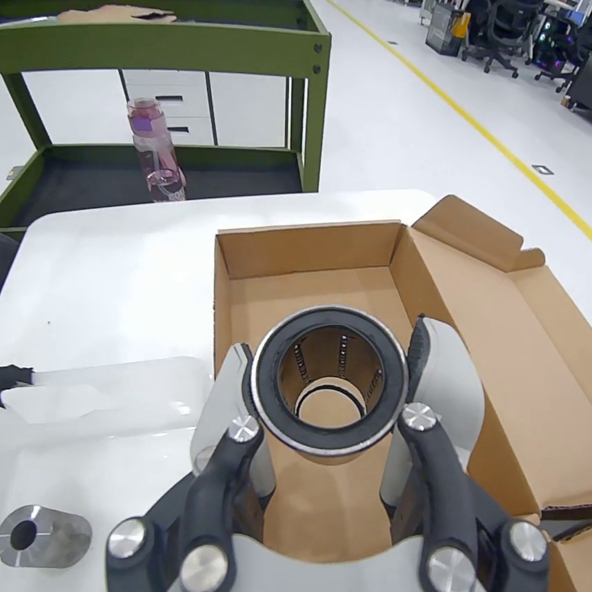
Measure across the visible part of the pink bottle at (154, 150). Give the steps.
True size: about 7.4 cm
Edges: (138, 156), (172, 145)
Size in the image = sqrt((172 - 138)^2 + (156 - 145)^2) = 36 px
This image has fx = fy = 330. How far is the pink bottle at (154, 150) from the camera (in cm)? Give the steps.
Depth = focal length * true size / size in the image = 330 * 7.4 / 36 = 67.8 cm
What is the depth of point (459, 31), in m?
3.16
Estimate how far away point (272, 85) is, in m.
1.54
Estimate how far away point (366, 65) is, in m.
2.81
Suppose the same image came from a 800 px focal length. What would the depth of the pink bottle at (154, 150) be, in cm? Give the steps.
Depth = focal length * true size / size in the image = 800 * 7.4 / 36 = 164.4 cm
